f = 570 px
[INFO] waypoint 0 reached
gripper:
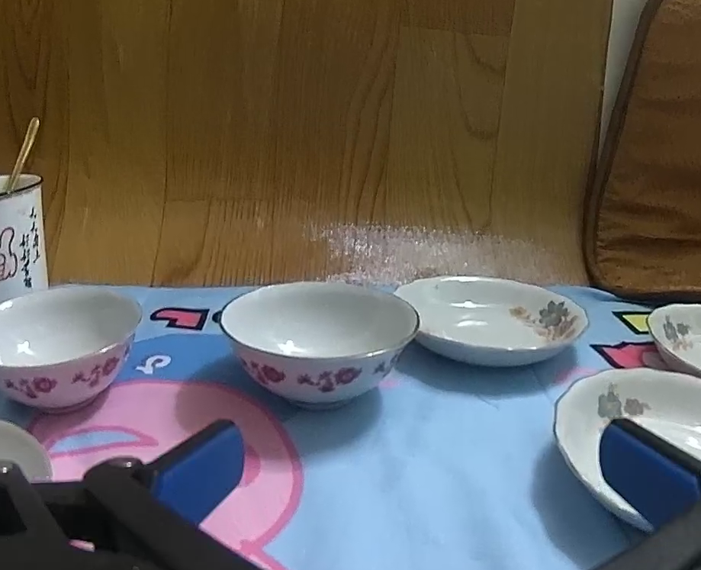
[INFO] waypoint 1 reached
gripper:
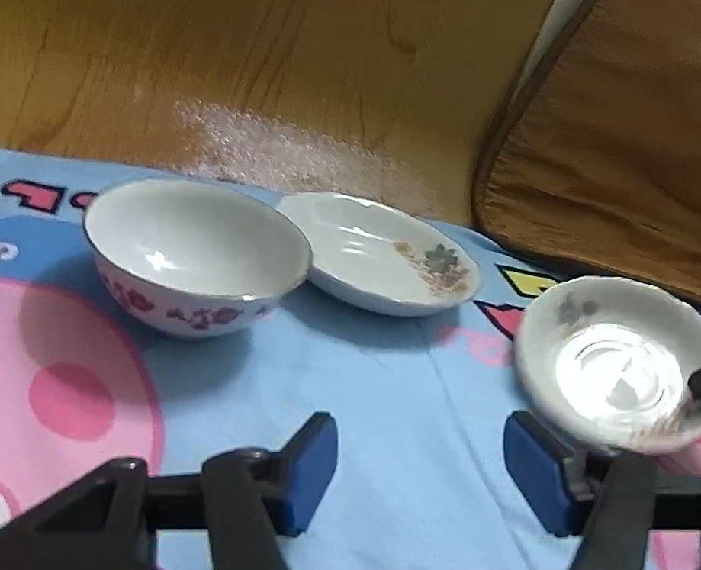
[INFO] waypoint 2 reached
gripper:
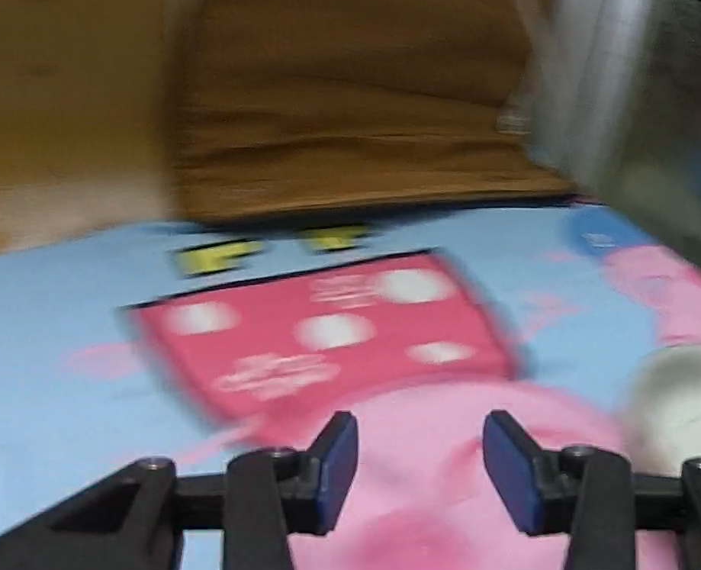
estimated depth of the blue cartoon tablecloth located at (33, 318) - 28.2 centimetres
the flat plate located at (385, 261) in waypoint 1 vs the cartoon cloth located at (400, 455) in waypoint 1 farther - the flat plate
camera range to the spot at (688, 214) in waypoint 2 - 54.0 centimetres
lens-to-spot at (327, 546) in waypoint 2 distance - 18.9 centimetres
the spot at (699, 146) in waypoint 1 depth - 48.0 centimetres
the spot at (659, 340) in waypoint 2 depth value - 31.6 centimetres
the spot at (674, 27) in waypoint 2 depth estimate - 48.6 centimetres
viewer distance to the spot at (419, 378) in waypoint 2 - 26.9 centimetres
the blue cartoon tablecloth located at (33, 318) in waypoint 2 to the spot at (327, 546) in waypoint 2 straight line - 20.7 centimetres
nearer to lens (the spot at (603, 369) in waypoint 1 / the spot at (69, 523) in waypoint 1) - the spot at (69, 523) in waypoint 1
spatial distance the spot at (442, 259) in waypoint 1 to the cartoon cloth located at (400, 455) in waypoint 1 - 15.2 centimetres
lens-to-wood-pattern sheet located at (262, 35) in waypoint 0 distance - 40.2 centimetres
